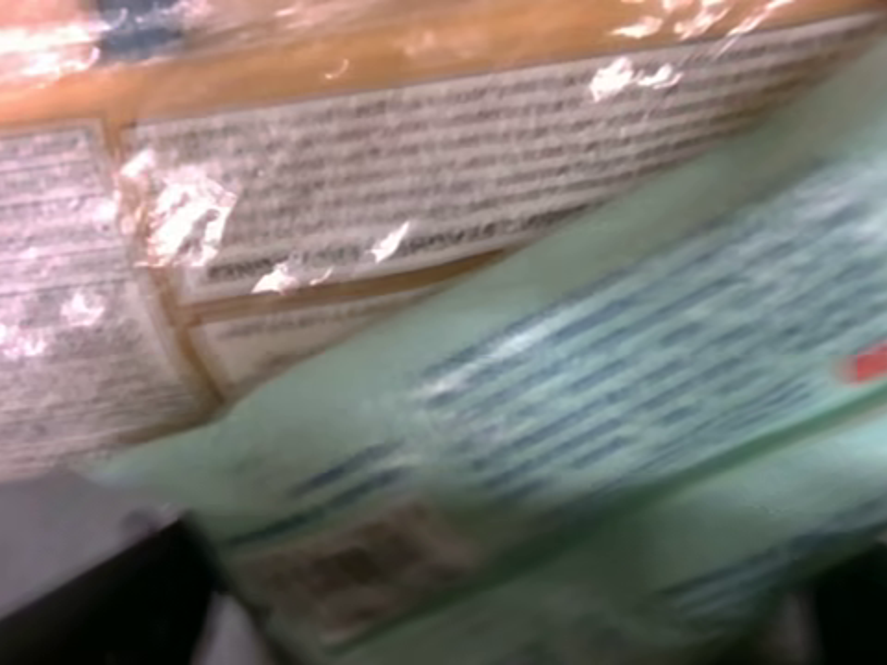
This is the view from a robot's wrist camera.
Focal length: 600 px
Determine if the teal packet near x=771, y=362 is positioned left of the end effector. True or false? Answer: False.
